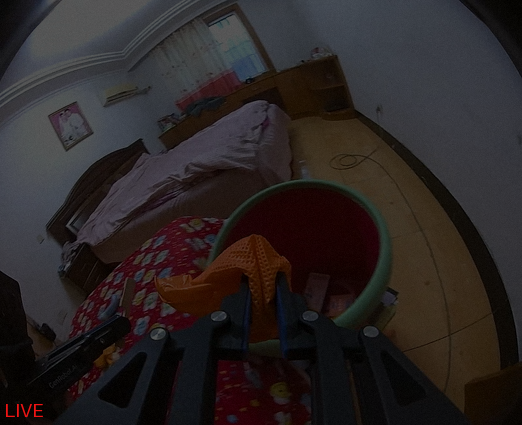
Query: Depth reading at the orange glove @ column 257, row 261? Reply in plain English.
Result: The orange glove @ column 257, row 261 sits 0.11 m from the camera.
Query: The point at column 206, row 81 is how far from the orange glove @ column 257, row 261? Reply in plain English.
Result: Going straight from the orange glove @ column 257, row 261 to the point at column 206, row 81 covers 3.70 m.
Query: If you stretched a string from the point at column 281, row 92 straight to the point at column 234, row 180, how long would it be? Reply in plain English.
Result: In the real scene, the point at column 281, row 92 and the point at column 234, row 180 are separated by 2.39 m, point to point.
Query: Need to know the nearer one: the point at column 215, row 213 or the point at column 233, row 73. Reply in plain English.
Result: From the camera's viewpoint, the closer of the point at column 215, row 213 and the point at column 233, row 73 is the point at column 215, row 213.
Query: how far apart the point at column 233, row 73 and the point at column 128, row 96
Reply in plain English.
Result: In the real scene, the point at column 233, row 73 and the point at column 128, row 96 are separated by 1.95 m, point to point.
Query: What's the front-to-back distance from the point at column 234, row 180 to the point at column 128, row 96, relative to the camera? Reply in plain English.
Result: The point at column 128, row 96 is farther from the camera than the point at column 234, row 180 by 1.59 m.
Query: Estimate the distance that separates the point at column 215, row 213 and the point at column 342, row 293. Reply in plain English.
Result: From the point at column 215, row 213 to the point at column 342, row 293 it is 0.72 m.
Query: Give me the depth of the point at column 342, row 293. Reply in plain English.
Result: The camera's distance to the point at column 342, row 293 comes out to 0.38 m.
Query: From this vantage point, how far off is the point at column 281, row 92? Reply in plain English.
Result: From the lens, the point at column 281, row 92 is about 2.43 m away.
